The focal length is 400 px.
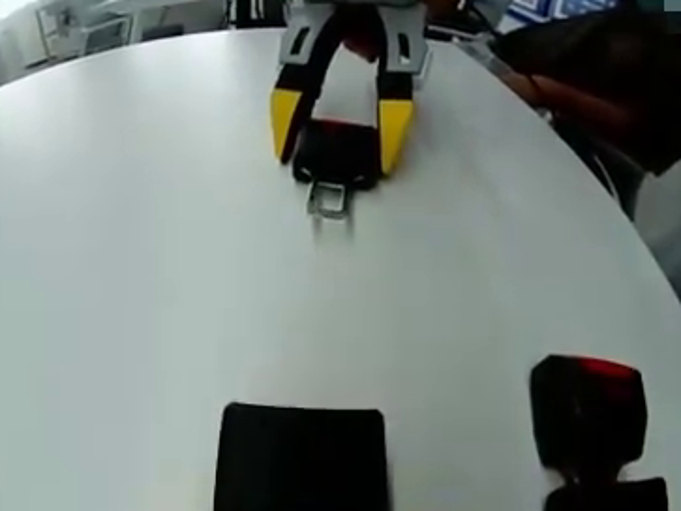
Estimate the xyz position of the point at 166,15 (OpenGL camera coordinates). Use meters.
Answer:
(-0.975, 1.541, -1.957)

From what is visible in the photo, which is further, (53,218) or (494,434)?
(53,218)

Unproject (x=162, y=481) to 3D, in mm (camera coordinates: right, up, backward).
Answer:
(-61, -77, -111)

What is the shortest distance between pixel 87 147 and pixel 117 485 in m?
0.27

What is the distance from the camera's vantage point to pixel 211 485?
11.3 cm

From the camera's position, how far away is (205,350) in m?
0.15

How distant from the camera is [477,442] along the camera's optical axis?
13.4 cm

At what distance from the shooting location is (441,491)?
12.0 centimetres

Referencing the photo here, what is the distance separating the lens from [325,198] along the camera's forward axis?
8.90 inches

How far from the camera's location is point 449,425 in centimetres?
13.9

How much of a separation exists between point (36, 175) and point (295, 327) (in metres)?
0.25

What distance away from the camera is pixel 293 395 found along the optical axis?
0.462ft

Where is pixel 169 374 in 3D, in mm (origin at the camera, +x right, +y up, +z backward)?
(-67, -46, -141)

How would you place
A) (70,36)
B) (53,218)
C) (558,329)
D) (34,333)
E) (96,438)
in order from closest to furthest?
(96,438) < (34,333) < (558,329) < (53,218) < (70,36)

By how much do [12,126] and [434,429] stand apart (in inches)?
19.40

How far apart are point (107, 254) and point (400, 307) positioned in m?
0.15

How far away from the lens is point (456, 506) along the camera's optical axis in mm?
116

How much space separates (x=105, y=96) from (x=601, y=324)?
46.8 cm

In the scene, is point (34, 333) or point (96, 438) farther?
point (34, 333)

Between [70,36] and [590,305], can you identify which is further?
[70,36]

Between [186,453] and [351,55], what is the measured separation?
0.46 meters

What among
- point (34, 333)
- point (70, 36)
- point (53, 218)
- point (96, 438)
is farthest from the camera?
point (70, 36)

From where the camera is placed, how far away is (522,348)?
0.17 metres
